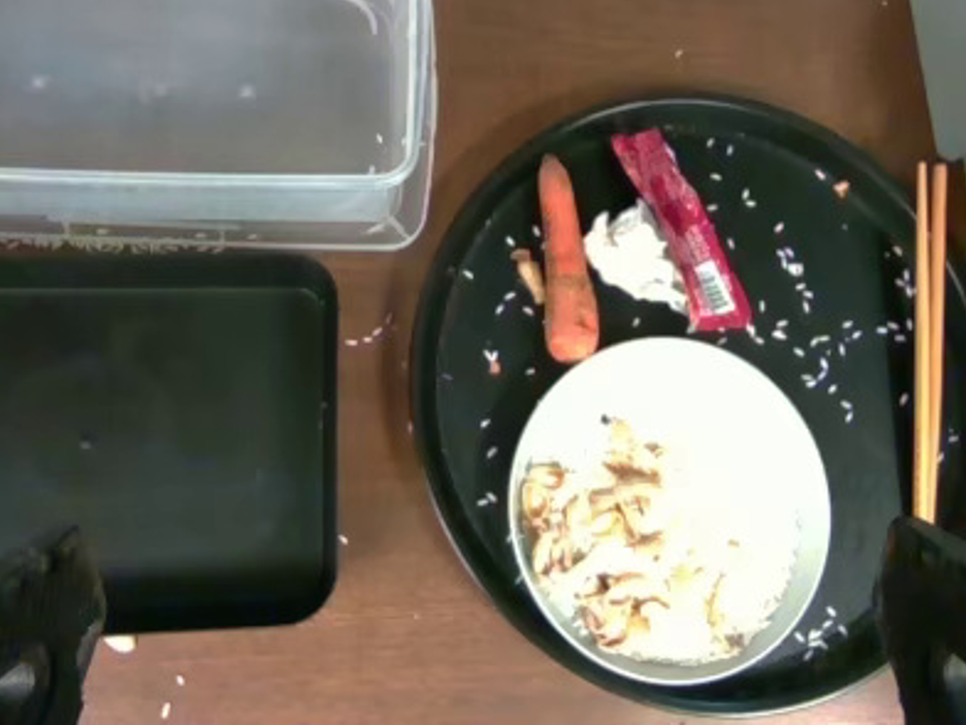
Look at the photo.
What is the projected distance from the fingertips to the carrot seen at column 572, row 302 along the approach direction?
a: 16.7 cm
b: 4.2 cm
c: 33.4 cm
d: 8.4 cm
c
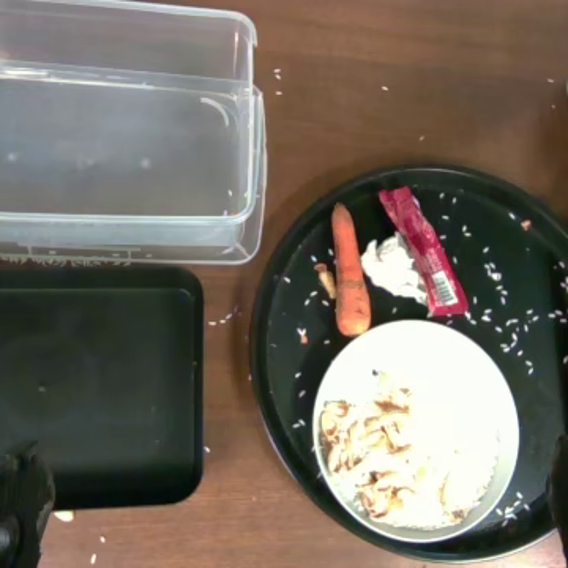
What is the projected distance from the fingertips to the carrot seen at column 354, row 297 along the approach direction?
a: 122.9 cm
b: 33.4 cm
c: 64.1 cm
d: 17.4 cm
b
